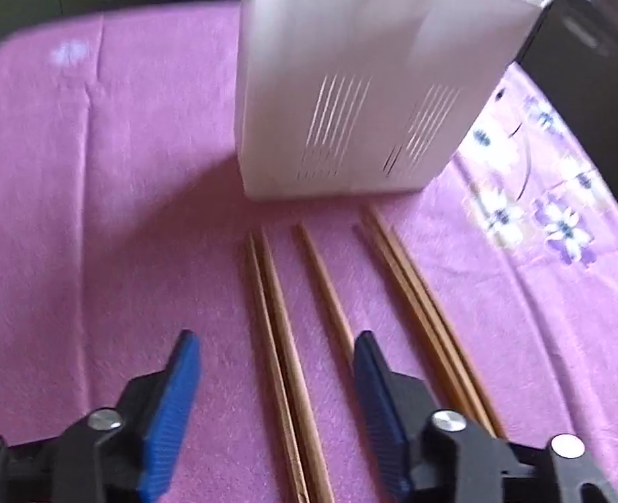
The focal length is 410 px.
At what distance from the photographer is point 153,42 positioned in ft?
1.052

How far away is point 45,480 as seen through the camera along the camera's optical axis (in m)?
0.058

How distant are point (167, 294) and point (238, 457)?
0.092 meters

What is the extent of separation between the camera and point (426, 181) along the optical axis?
0.271m

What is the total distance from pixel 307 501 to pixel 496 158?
0.296m

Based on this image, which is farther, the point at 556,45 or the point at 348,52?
the point at 556,45

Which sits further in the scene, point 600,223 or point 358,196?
point 600,223

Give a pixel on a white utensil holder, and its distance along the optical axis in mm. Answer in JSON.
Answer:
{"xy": [366, 67], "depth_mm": 172}

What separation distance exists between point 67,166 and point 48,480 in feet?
0.765

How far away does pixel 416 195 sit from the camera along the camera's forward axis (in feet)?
0.920

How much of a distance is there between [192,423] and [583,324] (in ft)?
0.891

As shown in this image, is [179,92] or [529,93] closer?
[179,92]

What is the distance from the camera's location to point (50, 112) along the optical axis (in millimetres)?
257

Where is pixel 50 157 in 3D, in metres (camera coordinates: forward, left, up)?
(0.237, 0.175, 0.064)

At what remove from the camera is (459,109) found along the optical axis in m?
0.210

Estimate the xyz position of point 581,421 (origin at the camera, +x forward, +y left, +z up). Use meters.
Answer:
(0.216, -0.185, -0.113)

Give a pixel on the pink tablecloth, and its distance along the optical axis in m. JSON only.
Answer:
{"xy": [76, 204], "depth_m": 0.224}

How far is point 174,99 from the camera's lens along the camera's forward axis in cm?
28.5

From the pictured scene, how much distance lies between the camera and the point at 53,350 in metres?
0.179
